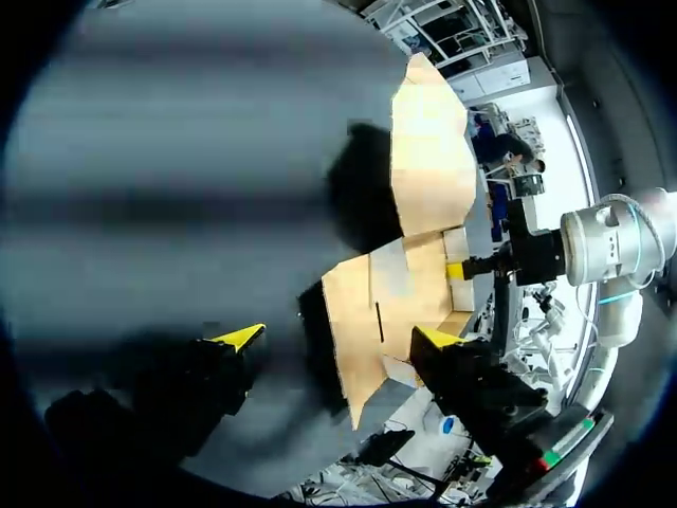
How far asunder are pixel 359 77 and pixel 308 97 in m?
0.116

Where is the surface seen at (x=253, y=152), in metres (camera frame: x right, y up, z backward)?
(-0.061, 0.067, -0.138)

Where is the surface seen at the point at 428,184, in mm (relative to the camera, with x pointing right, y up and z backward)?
(78, 56, -182)

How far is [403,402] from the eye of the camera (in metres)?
0.233

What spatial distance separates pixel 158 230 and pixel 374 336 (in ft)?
0.632

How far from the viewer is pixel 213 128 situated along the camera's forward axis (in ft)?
0.387

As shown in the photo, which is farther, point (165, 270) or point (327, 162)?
point (327, 162)

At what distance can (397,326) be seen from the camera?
0.729ft

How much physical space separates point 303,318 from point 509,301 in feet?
4.587

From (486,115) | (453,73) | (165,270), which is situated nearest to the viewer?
(165,270)

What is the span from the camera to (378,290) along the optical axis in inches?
8.11

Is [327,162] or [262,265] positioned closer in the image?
[262,265]

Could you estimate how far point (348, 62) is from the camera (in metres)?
0.222

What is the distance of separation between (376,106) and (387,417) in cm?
39.2

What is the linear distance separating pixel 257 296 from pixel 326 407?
0.381 feet

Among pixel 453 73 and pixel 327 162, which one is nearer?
pixel 327 162

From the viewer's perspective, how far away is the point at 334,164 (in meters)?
0.187

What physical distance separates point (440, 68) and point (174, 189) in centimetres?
409.5

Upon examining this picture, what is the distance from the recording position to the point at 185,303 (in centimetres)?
10.3

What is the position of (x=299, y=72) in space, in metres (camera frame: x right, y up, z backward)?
(-0.040, 0.175, -0.169)

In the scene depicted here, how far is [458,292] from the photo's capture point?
0.316 metres

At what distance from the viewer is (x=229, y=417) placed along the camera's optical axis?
104mm

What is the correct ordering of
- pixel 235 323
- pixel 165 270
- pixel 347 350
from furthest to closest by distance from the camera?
1. pixel 347 350
2. pixel 235 323
3. pixel 165 270
